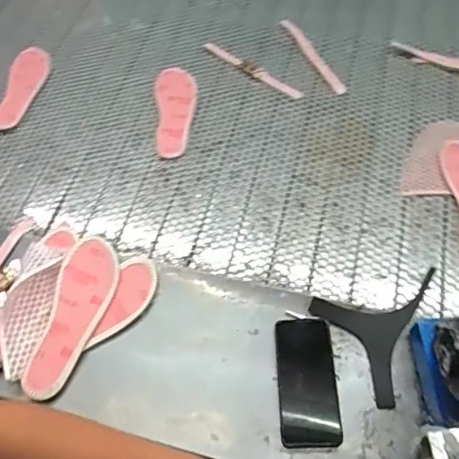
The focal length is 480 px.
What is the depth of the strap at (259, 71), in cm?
100.3
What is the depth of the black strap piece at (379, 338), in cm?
68.2
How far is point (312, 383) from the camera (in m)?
0.648
